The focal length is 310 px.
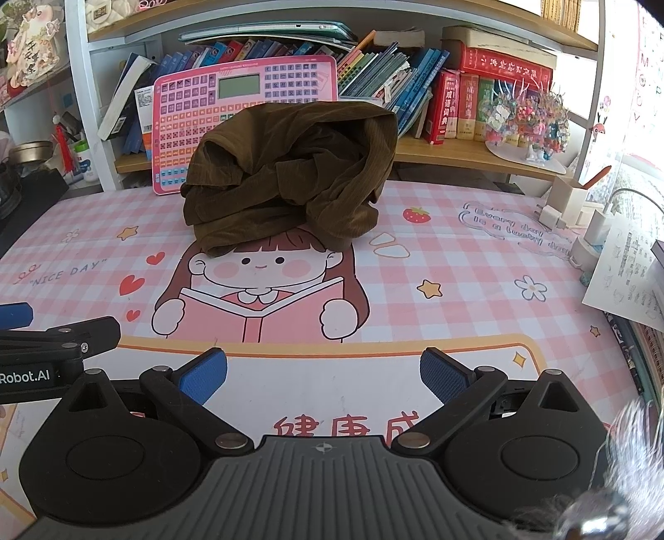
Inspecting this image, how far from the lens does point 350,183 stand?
0.29m

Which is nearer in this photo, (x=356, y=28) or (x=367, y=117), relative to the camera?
(x=367, y=117)

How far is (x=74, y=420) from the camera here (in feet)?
0.16

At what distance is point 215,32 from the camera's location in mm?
366

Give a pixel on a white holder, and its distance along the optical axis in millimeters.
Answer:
[569, 200], 350 millimeters

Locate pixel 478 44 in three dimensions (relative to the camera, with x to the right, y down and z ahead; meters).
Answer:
(0.267, -0.396, 0.365)

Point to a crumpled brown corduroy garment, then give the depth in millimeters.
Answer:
[291, 175], 317 millimeters

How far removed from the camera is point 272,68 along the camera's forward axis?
0.41 meters

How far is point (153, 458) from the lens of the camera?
0.05m

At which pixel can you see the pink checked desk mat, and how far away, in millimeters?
[457, 270], 311 millimeters

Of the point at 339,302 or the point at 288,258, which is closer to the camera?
the point at 339,302

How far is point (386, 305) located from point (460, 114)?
0.47 meters

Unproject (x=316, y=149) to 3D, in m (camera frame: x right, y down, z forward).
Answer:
(-0.005, -0.140, 0.321)

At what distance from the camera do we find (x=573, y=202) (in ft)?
1.16

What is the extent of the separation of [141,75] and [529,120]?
2.225 feet

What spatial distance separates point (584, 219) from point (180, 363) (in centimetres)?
60.5

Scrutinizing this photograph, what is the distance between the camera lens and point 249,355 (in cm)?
23.9

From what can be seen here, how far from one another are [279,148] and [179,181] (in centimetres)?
22.3

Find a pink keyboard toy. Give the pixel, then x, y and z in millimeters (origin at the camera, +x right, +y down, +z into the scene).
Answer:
(208, 108), at (-183, -272, 425)

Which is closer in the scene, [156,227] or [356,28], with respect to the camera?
[156,227]

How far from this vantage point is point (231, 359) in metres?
0.24
